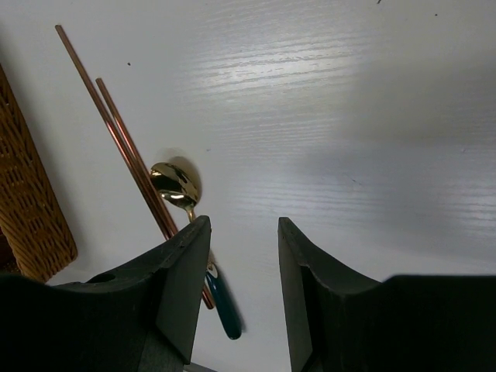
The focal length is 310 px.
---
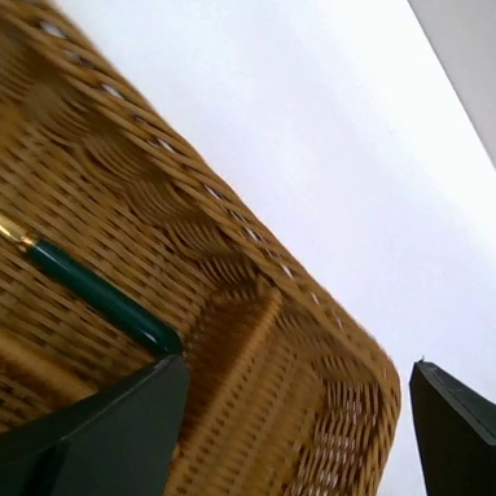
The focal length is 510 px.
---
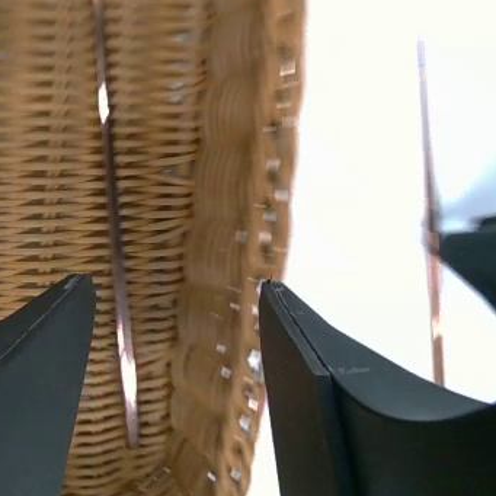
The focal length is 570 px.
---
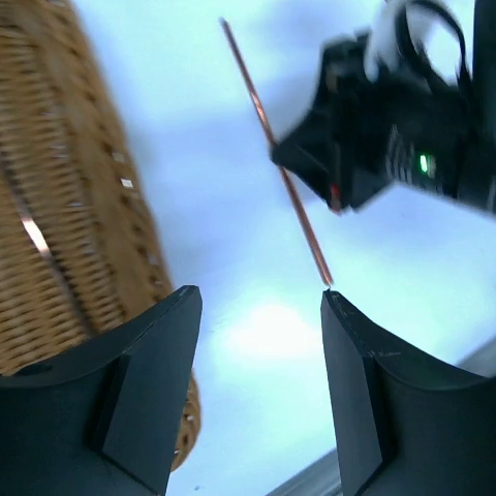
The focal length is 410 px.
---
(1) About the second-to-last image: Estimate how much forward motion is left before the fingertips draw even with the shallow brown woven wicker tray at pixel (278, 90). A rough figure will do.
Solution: About 8 centimeters
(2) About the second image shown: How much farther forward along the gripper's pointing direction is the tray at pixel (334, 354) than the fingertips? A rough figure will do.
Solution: About 9 centimeters
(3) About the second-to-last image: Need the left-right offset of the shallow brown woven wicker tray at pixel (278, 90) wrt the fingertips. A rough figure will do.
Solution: 3 centimeters to the right
